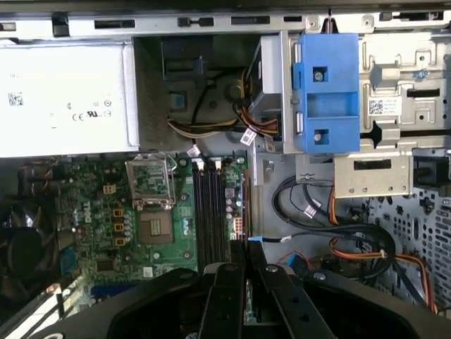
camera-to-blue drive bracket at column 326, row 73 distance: 194 millimeters.
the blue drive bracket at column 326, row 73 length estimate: 82 millimeters.
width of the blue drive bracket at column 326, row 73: 44 millimeters.
